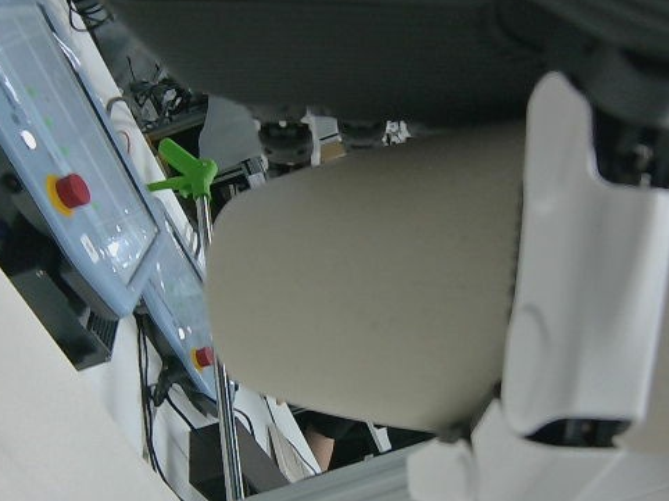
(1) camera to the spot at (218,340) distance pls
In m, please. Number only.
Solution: 0.134
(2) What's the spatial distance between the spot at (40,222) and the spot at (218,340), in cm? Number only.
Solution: 45.6
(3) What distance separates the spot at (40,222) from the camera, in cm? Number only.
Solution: 53.4
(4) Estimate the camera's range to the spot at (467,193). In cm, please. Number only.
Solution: 10.5
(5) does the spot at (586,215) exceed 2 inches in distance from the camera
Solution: yes
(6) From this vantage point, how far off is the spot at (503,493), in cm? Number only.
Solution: 9.9
